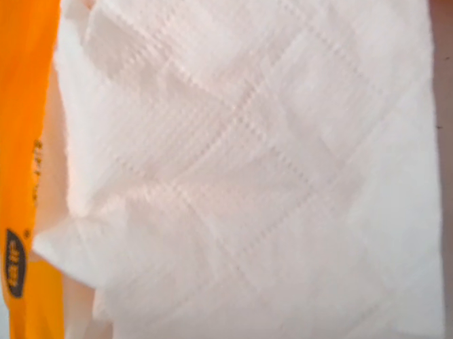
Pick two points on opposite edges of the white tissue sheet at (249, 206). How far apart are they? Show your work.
Actual size ≈ 7.4 cm
Endpoints: (39, 209), (440, 204)
Size in the image = √((440 - 39)² + (209 - 204)²) = 401 px
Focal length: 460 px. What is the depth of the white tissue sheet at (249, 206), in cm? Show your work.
Distance from the camera = focal length × actual size / size in the image = 460 × 7.4 / 401 = 8.5 cm
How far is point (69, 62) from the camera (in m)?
0.086
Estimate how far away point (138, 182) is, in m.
0.083
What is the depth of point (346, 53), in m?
0.081
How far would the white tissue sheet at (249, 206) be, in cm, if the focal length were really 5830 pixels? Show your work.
Distance from the camera = focal length × actual size / size in the image = 5830 × 7.4 / 401 = 107.6 cm
